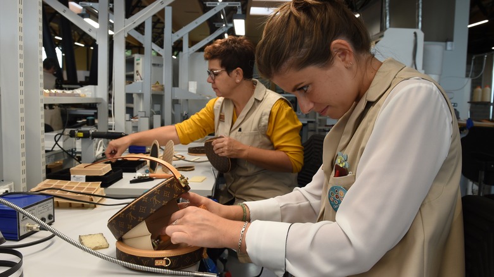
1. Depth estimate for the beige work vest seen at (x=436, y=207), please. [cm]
87.4 cm
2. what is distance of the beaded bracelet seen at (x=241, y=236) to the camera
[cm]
96.3 cm
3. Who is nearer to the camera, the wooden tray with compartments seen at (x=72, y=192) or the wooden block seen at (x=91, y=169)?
the wooden tray with compartments
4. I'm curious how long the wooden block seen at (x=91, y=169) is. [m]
0.133 m
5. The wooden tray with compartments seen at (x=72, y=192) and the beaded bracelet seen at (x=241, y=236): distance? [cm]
59.8 cm
